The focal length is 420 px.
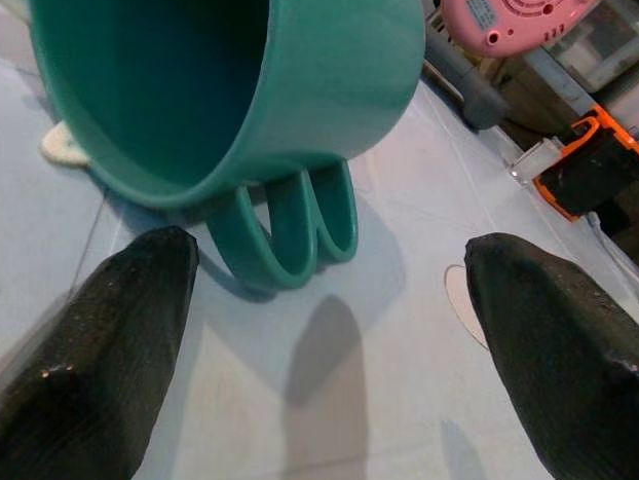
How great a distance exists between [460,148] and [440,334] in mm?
227

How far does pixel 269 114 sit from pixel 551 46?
1.734 ft

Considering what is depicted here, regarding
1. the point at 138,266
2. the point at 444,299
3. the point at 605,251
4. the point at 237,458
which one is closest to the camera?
the point at 138,266

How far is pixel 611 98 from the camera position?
47.6 centimetres

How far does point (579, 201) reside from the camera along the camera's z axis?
0.418 m

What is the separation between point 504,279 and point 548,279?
1.2 centimetres

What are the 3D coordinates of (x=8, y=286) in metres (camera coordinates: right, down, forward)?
(-0.068, 0.010, 0.089)

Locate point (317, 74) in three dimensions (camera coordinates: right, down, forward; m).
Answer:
(0.000, -0.035, 0.086)

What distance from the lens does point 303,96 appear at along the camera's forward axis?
85 mm

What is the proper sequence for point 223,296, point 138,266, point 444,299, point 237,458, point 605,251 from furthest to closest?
point 605,251 > point 444,299 > point 223,296 > point 237,458 > point 138,266

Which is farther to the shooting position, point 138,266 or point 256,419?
point 256,419

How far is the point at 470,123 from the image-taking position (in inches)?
16.16

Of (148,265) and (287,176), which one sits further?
(287,176)

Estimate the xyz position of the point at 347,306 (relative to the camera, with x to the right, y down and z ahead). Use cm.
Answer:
(1.0, 2.4, 15.1)

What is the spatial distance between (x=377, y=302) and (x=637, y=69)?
0.499 metres

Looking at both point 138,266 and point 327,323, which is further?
point 327,323

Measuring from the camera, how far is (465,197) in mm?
292

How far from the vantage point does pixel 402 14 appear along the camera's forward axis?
0.373 feet

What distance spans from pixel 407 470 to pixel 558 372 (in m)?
0.077

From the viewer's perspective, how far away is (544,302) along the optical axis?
0.227 feet

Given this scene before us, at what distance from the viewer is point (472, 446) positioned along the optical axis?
147mm

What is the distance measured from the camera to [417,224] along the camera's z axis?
22.3cm
